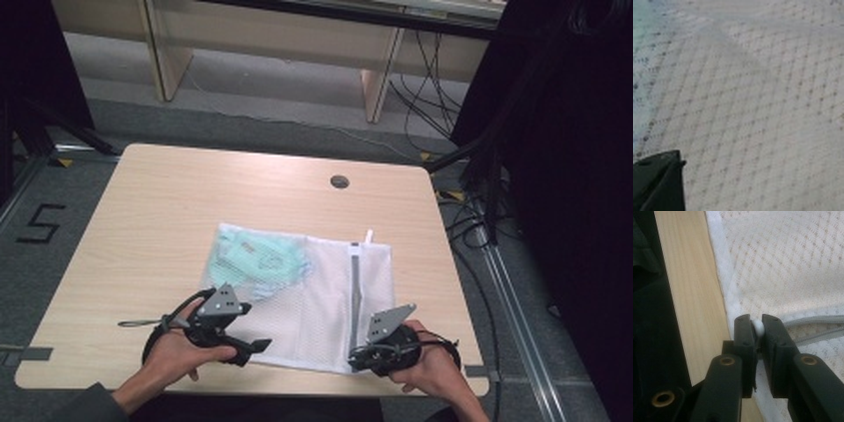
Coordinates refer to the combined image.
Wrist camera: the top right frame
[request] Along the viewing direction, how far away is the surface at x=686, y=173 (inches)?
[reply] Approx. 6.7 inches
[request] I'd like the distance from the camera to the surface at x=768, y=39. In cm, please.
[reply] Approx. 23.1 centimetres
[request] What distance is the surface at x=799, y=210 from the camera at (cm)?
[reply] Approx. 15.9 centimetres
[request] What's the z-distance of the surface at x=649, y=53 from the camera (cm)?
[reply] Approx. 20.7 centimetres
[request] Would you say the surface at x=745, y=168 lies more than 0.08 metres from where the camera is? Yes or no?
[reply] Yes
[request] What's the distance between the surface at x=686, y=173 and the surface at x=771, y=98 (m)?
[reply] Approx. 0.061 metres
